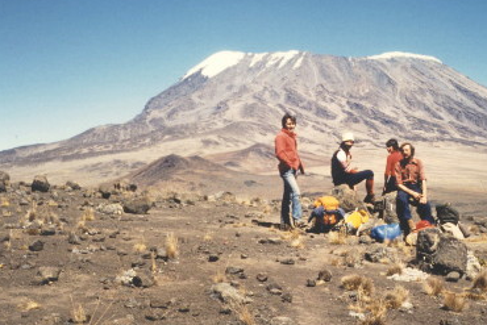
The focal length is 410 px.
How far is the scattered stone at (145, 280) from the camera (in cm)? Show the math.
Edges: (132, 280), (155, 280)
True size ≈ 27.9 cm
Size in pixels = 155 − 132 = 23 px
Depth = focal length × true size / size in pixels = 410 × 27.9 / 23 = 497.3 cm
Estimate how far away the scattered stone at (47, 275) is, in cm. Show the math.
Edges: (36, 275), (60, 275)
True size ≈ 29.3 cm
Size in pixels = 60 − 36 = 24 px
Depth = focal length × true size / size in pixels = 410 × 29.3 / 24 = 500.5 cm
